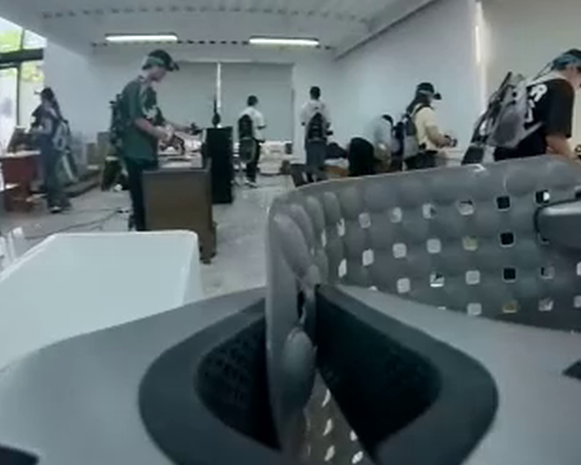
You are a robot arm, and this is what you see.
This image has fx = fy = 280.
Give me the range from the camera to the spot at x=454, y=74. Reply in plain English.
It's 9.1 ft away.

So how far away from us is the spot at x=425, y=95 in this picture? Reply in plain English.
The depth is 7.1 ft.

Estimate how far from the lens the spot at x=440, y=61 is. Reply in plain English.
I'd estimate 9.5 ft.

